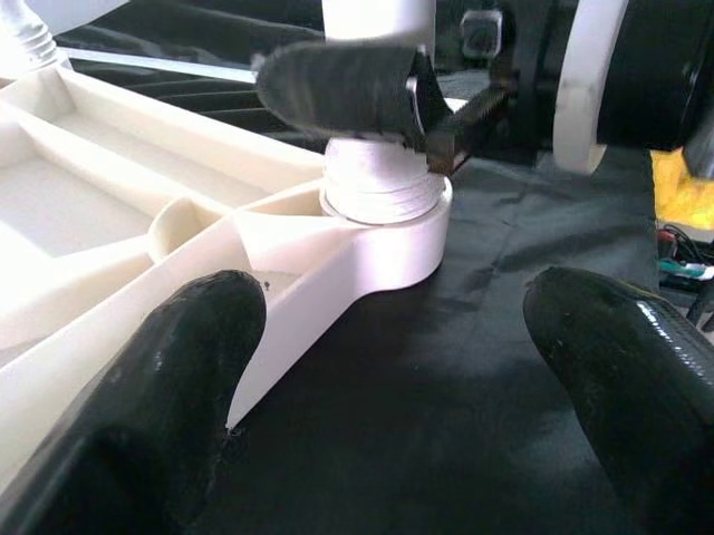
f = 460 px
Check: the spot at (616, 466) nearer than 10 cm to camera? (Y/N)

Y.

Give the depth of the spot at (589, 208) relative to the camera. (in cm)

23.1

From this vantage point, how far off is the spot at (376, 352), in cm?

17.4

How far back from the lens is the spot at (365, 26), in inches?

5.2

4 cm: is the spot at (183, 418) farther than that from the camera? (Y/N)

Y.

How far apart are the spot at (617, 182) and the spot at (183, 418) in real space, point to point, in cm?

25.7

